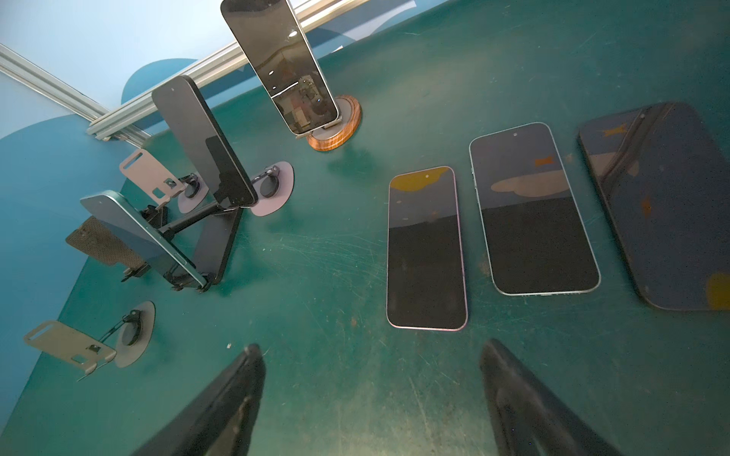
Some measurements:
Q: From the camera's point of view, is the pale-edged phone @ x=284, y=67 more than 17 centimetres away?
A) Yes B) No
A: A
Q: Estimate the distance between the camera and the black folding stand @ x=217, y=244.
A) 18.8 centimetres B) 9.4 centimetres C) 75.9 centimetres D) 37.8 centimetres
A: D
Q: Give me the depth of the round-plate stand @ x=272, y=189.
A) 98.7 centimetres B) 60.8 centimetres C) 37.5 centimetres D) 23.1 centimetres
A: C
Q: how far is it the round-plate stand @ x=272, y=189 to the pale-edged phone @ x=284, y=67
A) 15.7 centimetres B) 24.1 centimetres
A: A
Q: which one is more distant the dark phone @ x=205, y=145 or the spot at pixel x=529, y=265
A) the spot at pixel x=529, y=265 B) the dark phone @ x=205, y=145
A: B
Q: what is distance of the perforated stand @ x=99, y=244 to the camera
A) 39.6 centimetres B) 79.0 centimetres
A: A
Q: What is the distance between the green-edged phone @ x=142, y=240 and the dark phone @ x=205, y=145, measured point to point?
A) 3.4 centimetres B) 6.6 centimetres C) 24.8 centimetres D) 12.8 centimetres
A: D
